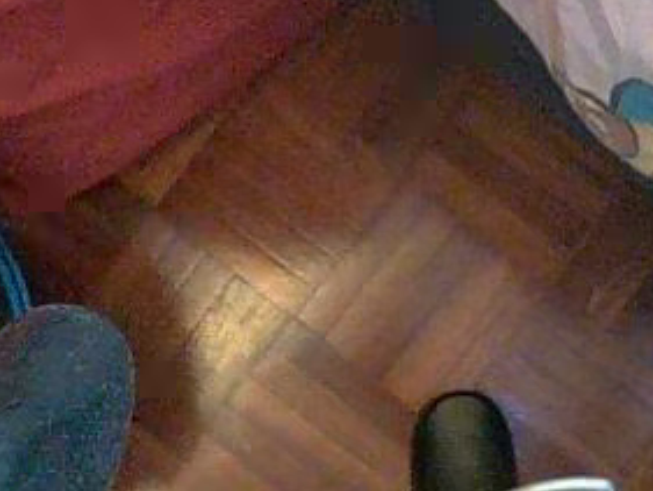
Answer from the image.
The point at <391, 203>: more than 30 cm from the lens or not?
yes
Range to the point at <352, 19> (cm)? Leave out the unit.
64.8
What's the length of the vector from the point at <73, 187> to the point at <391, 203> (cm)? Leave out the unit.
20.9
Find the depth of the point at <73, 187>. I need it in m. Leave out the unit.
0.616
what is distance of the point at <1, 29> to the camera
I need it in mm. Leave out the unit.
429
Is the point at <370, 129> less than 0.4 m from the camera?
no
